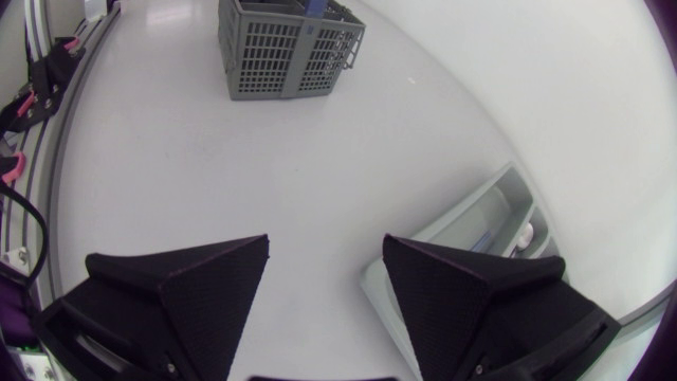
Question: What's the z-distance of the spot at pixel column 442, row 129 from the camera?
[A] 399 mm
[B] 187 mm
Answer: A

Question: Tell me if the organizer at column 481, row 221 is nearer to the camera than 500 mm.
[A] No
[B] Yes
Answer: B

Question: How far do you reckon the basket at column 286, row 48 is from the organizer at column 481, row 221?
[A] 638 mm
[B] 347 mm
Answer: B

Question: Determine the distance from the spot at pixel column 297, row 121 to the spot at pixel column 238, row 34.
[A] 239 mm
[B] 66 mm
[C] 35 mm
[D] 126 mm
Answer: D

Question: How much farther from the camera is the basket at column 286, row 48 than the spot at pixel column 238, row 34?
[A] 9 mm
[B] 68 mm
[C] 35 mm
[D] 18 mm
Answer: C

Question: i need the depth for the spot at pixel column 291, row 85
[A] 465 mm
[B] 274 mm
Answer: B

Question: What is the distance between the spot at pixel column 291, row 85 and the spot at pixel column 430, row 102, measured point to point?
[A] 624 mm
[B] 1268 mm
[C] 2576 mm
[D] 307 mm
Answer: D

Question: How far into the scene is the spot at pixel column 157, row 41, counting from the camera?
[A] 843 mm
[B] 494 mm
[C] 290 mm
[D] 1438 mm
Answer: C

